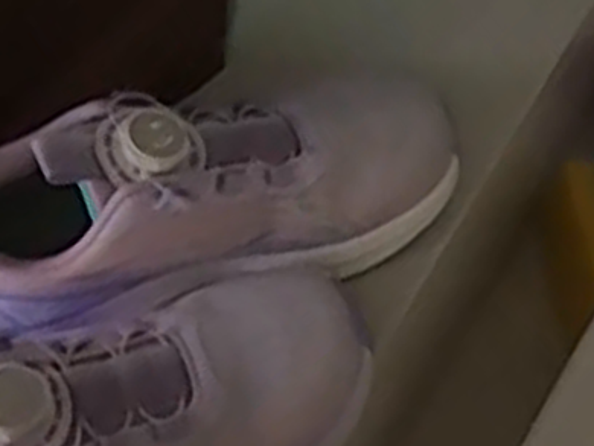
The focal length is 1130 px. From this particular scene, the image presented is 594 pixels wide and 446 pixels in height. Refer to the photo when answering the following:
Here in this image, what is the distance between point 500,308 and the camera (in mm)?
695

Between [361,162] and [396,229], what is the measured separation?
0.038 metres

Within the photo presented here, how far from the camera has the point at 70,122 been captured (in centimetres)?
44.7

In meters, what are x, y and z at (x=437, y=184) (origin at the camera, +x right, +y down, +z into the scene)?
(0.062, -0.017, 0.494)

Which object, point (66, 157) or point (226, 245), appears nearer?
point (66, 157)

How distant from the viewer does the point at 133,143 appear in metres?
0.431

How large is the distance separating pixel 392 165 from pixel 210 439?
0.138 m

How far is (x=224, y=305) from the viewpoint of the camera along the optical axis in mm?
451

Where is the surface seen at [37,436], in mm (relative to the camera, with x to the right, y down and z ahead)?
(-88, 72, 400)

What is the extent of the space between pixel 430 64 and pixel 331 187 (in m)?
0.113

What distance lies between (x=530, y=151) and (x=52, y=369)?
1.152 feet

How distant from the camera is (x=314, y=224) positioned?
48.3 centimetres

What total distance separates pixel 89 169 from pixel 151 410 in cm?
9.1

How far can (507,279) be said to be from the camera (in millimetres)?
693

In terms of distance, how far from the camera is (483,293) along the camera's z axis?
2.264ft

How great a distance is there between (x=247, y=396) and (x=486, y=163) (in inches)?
6.88

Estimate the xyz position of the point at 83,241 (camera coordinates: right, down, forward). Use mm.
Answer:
(-80, 6, 433)

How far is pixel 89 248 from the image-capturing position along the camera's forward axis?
43.4 centimetres

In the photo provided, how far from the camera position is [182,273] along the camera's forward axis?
48.0cm
